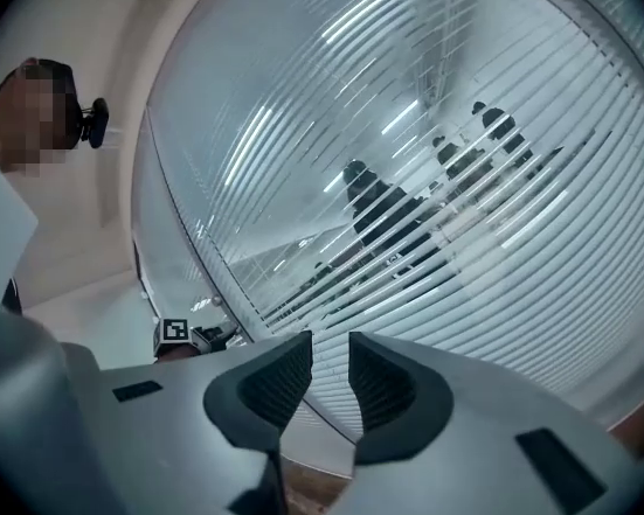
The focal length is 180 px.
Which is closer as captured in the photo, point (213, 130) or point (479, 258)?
point (479, 258)

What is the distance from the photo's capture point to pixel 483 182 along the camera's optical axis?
0.530ft

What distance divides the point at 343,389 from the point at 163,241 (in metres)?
0.941

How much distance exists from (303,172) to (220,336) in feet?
1.283

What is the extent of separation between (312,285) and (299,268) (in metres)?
0.041

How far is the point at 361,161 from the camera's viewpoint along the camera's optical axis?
0.744ft

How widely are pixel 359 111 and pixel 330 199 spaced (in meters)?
0.141

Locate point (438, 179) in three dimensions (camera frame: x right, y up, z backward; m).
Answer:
(0.151, 0.099, -0.188)

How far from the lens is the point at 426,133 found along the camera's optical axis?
17.6 centimetres

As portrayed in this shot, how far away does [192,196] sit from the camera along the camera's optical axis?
450mm

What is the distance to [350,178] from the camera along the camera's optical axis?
9.54 inches

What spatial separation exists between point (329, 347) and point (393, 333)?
0.472ft

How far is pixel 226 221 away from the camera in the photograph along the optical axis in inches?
15.68

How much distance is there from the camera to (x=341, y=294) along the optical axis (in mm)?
305

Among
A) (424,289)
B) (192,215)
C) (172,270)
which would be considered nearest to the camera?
(424,289)

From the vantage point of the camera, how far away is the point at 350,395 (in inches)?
14.63

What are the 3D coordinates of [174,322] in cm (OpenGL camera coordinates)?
(-30.7, -14.2, -30.0)

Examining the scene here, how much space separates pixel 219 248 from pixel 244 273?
11.3cm

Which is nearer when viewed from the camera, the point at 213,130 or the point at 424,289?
the point at 424,289

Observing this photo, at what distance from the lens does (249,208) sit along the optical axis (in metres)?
0.350

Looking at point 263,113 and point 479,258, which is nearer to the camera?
point 479,258

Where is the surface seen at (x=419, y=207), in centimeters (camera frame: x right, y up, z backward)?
(13.0, 6.6, -21.0)

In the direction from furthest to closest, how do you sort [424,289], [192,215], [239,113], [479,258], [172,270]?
[172,270], [192,215], [239,113], [424,289], [479,258]
